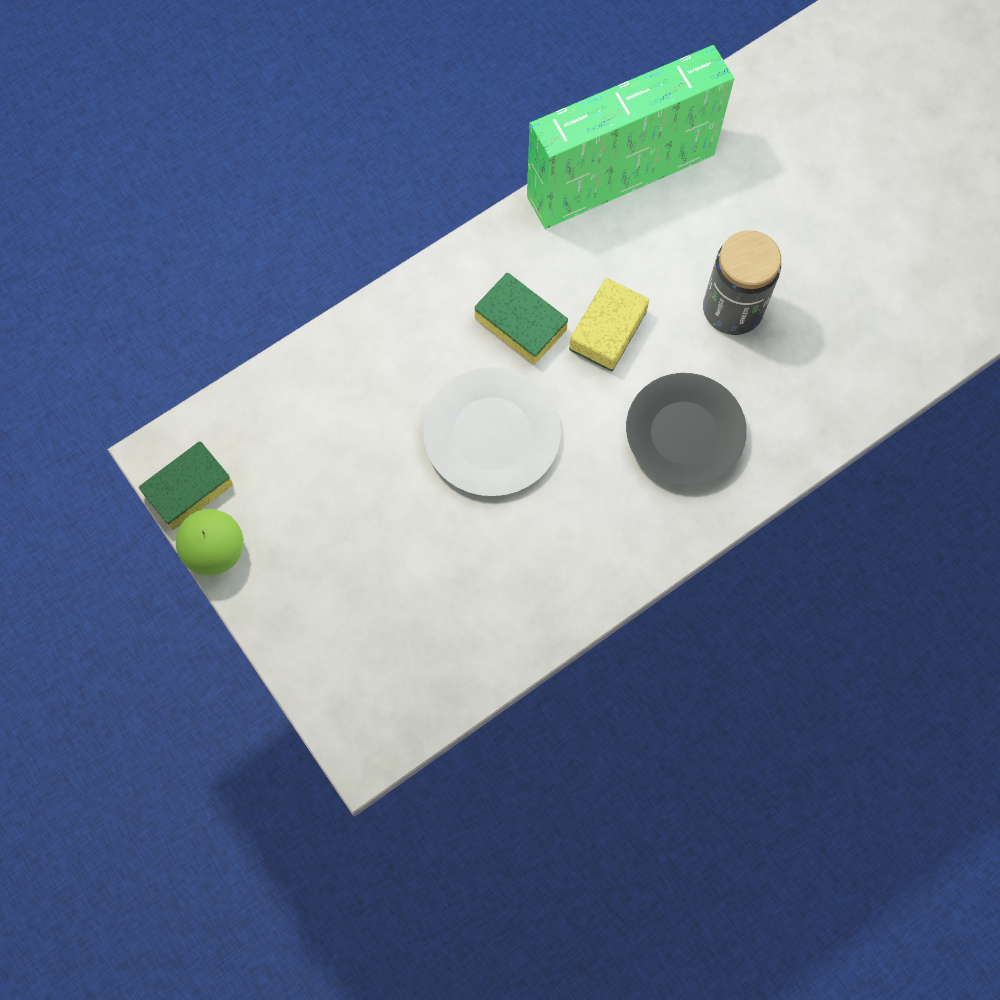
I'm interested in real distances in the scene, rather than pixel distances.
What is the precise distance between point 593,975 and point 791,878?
1.267 ft

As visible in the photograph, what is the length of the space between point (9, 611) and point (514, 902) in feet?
3.51

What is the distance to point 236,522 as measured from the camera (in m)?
1.82

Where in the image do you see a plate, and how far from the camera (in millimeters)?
(686, 429), 1909 millimeters

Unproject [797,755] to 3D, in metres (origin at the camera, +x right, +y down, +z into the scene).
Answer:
(0.535, 0.460, 2.641)

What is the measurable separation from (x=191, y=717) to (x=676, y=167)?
1334 mm

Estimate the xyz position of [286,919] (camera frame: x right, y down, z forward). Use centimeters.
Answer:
(-37.1, 72.9, 255.1)

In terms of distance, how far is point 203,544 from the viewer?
178.5cm

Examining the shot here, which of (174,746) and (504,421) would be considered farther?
(174,746)

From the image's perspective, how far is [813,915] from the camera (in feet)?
8.38

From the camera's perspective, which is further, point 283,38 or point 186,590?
point 283,38

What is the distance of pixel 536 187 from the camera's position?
6.392 feet

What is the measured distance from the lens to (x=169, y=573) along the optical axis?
2.75m

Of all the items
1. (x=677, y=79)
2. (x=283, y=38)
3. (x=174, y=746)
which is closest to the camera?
(x=677, y=79)

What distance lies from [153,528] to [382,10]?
1.23m

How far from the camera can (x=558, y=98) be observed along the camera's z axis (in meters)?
3.07

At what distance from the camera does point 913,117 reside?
6.758 feet

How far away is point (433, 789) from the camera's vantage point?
2.62 meters

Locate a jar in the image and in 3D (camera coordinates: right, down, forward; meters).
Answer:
(742, 282), at (0.300, -0.269, 1.816)
